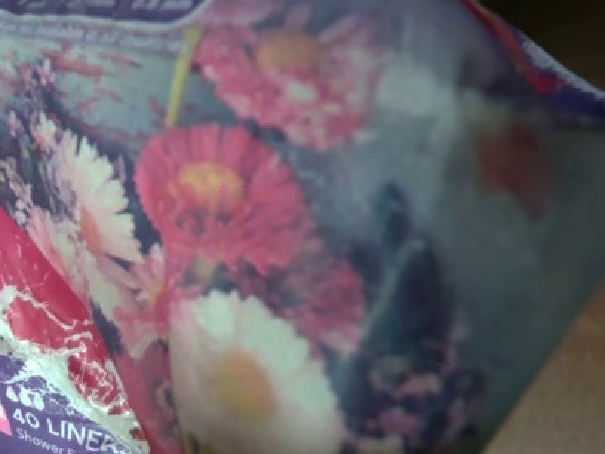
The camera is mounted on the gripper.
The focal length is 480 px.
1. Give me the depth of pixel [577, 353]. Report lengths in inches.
I'd estimate 8.5in.
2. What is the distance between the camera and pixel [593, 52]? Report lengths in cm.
Roughly 22.7cm from the viewpoint.
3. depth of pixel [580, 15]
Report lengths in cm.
Roughly 23.2cm from the viewpoint.
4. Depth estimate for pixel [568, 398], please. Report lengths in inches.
8.5in, roughly.
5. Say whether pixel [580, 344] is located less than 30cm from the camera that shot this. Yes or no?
yes
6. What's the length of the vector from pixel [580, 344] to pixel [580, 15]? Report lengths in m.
Somewhere around 0.149m.
